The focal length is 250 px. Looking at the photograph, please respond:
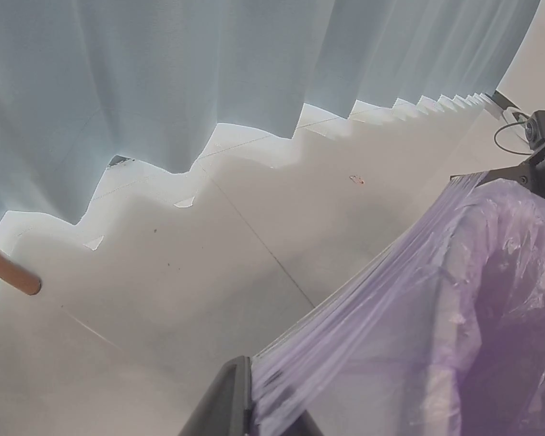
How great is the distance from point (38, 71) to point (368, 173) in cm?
54.2

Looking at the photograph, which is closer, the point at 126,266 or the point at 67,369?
the point at 67,369

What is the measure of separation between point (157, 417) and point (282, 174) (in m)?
0.399

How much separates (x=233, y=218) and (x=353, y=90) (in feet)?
1.337

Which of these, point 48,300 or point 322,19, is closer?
point 48,300

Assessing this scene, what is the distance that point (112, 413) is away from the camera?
0.589 ft

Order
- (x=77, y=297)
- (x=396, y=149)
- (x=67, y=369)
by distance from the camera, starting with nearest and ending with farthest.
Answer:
1. (x=67, y=369)
2. (x=77, y=297)
3. (x=396, y=149)

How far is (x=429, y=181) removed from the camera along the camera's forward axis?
532 mm

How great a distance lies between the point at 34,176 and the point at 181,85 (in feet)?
0.654

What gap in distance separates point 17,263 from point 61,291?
102 millimetres

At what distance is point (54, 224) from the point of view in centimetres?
29.5

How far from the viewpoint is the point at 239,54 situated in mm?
349

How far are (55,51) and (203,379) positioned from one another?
0.385 m

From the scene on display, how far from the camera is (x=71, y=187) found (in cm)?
25.0

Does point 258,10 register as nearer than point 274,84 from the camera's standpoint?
Yes

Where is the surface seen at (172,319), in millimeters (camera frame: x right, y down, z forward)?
(-114, 117, 258)

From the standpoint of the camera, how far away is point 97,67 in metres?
0.235

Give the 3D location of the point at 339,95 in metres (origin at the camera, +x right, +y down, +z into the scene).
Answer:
(0.157, -0.279, 0.538)

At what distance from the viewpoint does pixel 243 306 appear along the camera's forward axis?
11.25 inches

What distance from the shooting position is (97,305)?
0.245m

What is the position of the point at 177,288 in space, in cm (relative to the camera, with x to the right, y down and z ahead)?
(-11.5, 8.6, 28.2)

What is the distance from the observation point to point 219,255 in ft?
1.057

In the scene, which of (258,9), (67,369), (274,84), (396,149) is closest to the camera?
(67,369)
